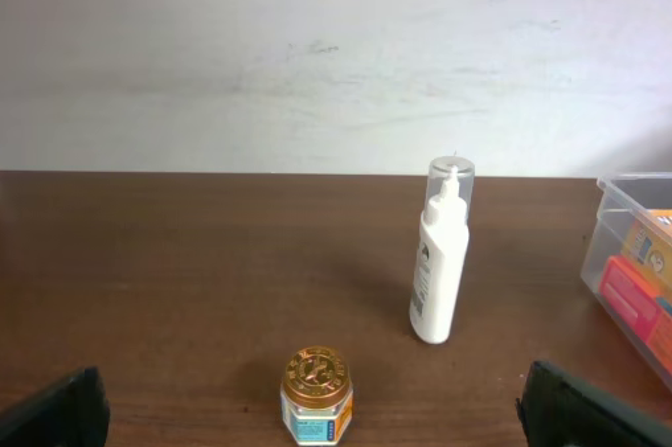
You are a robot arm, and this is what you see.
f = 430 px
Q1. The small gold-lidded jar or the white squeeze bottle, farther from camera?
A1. white squeeze bottle

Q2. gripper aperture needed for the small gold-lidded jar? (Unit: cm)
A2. 4.2

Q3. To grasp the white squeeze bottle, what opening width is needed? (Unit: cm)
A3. 3.3

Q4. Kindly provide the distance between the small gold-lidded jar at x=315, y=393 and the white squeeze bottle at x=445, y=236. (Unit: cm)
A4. 13.5

